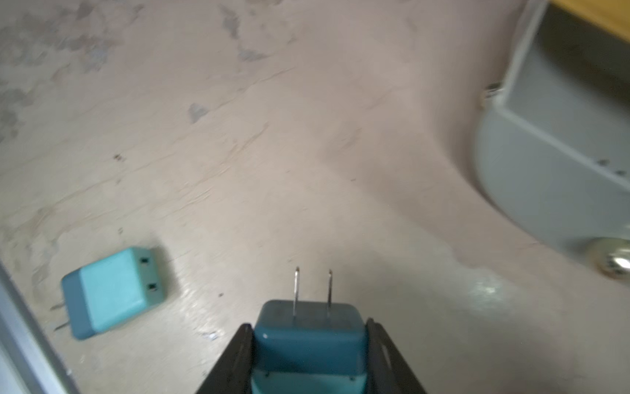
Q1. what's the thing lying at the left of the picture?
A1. It's a small teal and blue plug adapter with two metal prongs.

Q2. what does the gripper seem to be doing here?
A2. picking up a small item

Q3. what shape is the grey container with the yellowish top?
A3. It looks boxy with a rounded corner.

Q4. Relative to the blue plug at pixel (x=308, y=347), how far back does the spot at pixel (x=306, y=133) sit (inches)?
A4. The gap is 5 inches.

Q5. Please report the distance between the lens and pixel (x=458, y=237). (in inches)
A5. I'd estimate 8 inches.

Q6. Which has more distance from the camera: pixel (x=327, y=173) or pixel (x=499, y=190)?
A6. Pixel (x=327, y=173), it's more distant.

